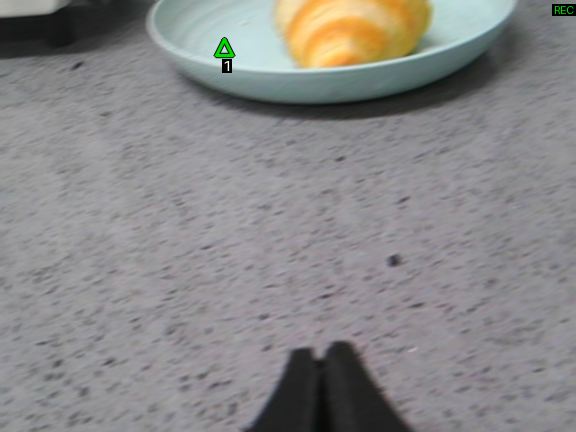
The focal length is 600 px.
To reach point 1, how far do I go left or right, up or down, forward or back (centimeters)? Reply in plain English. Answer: The displacement from the fingertips to point 1 in the end-effector frame is 5.6 centimetres left, 4.7 centimetres up and 27.1 centimetres forward.
